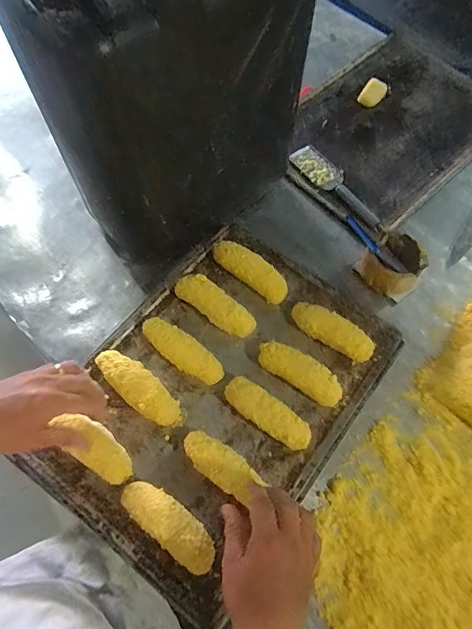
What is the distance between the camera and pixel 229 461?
48.1 centimetres

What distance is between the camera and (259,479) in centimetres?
46.8

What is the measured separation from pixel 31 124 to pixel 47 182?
156 mm

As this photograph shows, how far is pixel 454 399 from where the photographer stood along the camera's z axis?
542 millimetres

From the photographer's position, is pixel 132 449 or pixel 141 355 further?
pixel 141 355

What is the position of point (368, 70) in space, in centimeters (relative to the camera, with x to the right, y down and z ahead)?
(28.1, -51.3, 87.0)

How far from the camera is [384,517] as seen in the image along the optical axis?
498 millimetres

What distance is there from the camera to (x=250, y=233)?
2.232 feet

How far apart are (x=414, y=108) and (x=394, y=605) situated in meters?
0.86

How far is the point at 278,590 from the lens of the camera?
35.0 cm

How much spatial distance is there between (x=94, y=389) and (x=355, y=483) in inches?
13.84

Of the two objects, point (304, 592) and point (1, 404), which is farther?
point (1, 404)

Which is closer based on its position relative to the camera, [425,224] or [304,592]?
[304,592]

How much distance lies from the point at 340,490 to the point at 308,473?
52 millimetres

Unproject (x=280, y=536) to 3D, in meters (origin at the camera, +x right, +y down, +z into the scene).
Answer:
(0.043, 0.213, 0.373)

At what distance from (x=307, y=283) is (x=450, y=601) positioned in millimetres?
452

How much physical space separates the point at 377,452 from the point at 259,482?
0.591 ft

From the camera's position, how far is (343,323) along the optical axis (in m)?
0.56

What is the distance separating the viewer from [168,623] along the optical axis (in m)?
0.65

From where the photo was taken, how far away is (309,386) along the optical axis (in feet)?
1.76

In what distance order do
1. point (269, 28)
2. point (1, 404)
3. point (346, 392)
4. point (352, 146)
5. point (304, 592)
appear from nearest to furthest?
point (304, 592) < point (1, 404) < point (269, 28) < point (346, 392) < point (352, 146)

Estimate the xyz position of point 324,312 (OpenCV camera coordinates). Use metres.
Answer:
(0.127, -0.002, 0.575)

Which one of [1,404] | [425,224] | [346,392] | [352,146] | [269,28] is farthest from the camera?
[352,146]
